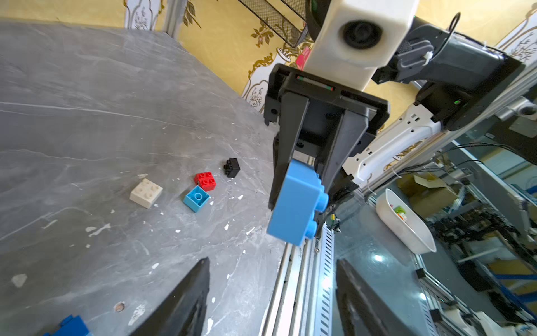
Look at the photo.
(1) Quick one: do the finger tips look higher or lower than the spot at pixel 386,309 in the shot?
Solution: higher
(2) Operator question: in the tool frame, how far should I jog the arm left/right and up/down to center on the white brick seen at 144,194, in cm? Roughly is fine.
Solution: left by 20 and down by 9
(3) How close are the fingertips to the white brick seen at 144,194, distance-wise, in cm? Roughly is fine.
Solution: 28
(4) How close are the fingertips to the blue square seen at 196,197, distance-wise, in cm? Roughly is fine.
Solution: 29
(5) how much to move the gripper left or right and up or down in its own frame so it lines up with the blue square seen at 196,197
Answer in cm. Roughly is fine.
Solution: left by 14 and down by 12
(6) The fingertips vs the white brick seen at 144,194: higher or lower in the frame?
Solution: lower
